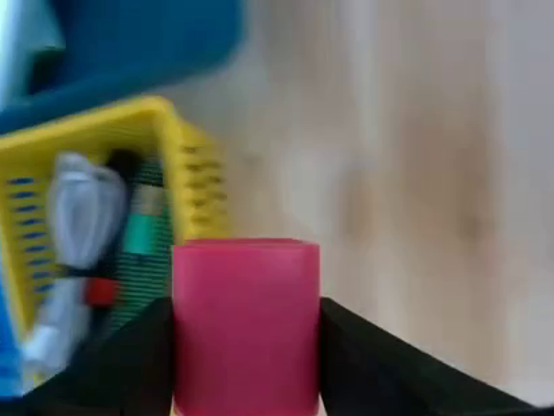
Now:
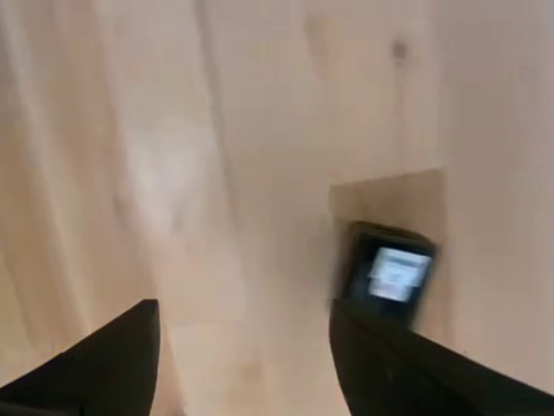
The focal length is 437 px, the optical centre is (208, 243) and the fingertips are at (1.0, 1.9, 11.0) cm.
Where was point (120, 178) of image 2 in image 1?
[481, 193]
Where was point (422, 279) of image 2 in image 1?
out of view
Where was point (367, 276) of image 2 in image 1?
out of view
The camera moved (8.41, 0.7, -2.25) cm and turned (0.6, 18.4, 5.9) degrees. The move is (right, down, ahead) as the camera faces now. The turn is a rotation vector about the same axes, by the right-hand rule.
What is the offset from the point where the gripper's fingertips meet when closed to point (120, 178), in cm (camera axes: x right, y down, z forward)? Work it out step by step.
Match in image 1: (481, 193)
Lens distortion: small
Corrected for the turn = (481, 193) rotated by (-0.6, -18.4, -5.9) degrees = (308, 186)
Disparity in x = 308 - 120 = 188 px
Pixels from centre = 308 - 208 = 100 px
Depth = (focal length · move right - pixels from centre · move ahead) / disparity = (437 · 8.41 - 100 · (-2.25)) / 188 = (3675.17 - (-225)) / 188 = 3900.17 / 188 = 20.7 cm
Right of the camera = (x - centre x) · depth / focal length = (120 - 208) · 20.7 / 437 = -4.2 cm
Down from the camera = (y - centre y) · depth / focal length = (178 - 243) · 20.7 / 437 = -3.1 cm
From the fingertips = (right, down, depth) - fingertips = (-4.2, -3.1, 20.7) - (1.0, 1.9, 11.0) = (-5.2, -5.0, 9.7) cm
Between the fingers? no
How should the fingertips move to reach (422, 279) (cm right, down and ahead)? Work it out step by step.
Match in image 1: out of view, so can't triangulate
Depth ≈ 16.3 cm
Right of the camera = (x - centre x) · depth / focal length = (422 - 208) · 16.3 / 437 = 8.0 cm
Down from the camera = (y - centre y) · depth / focal length = (279 - 243) · 16.3 / 437 = 1.3 cm
From the fingertips = (right, down, depth) - fingertips = (8.0, 1.3, 16.3) - (1.0, 1.9, 11.0) = (7.0, -0.6, 5.3) cm
Between the fingers? no
